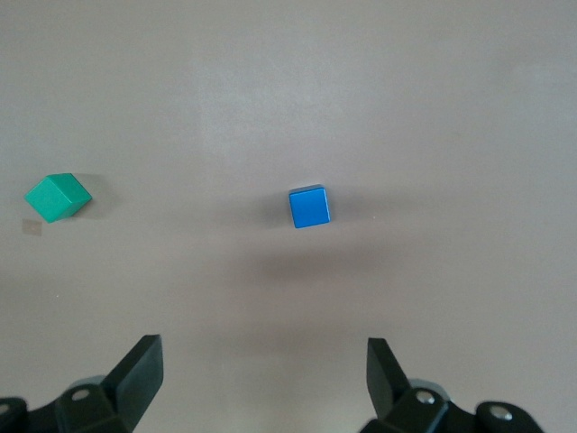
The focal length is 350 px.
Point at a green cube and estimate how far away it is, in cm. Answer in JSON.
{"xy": [59, 196], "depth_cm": 47.4}
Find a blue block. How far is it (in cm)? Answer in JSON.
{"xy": [309, 202], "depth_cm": 47.5}
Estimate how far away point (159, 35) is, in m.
0.479
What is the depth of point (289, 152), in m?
0.510
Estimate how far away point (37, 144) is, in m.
0.510
